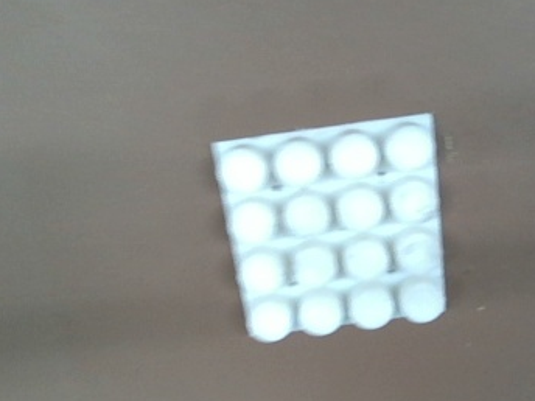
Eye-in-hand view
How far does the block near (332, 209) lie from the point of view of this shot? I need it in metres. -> 0.37 m
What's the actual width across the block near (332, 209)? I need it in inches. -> 5 in
